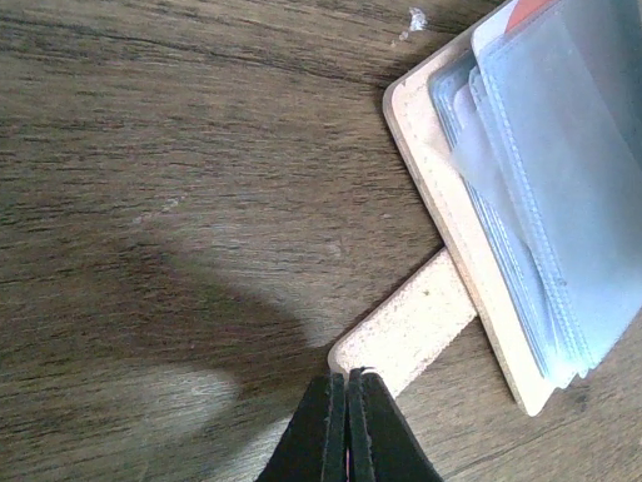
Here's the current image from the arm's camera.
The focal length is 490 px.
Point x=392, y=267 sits 112 mm from the camera.
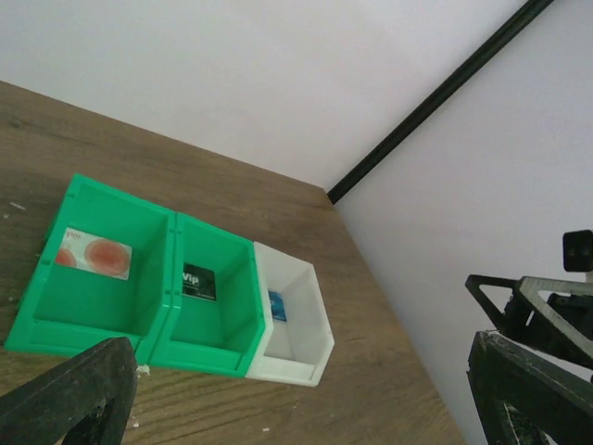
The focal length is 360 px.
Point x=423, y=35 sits 768 mm from the camera.
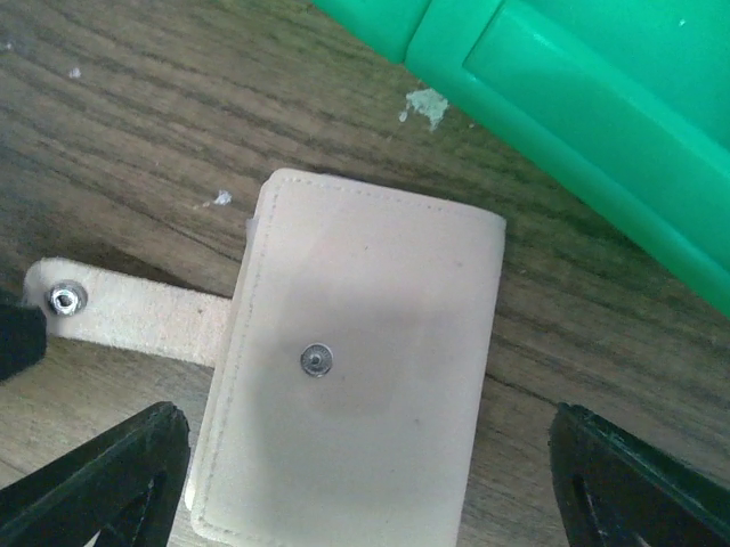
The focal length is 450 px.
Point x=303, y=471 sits 120 mm from the camera.
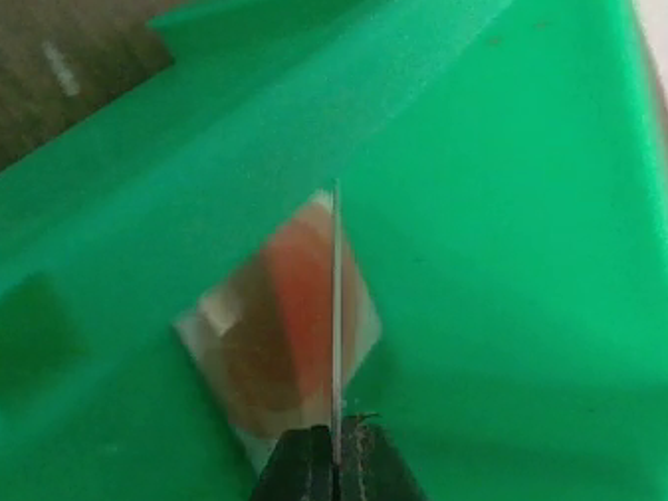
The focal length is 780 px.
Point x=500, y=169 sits 158 mm from the camera.
